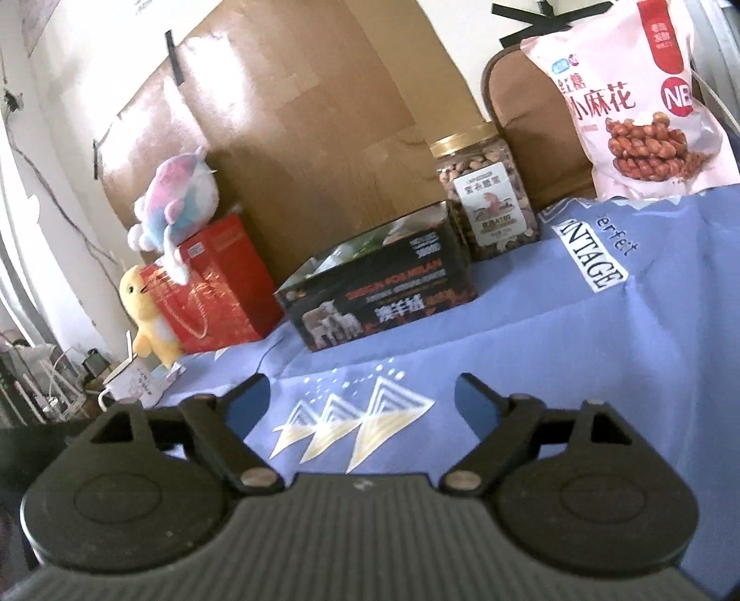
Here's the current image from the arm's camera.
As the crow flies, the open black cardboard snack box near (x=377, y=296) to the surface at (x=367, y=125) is 0.260 metres.
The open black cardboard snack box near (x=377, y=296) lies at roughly 0.338 metres from the camera.
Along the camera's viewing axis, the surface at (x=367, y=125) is 0.443 metres out.
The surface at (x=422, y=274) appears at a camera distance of 0.318 metres.
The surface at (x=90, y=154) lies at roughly 0.577 metres from the camera.
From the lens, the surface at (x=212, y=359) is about 0.517 metres away.
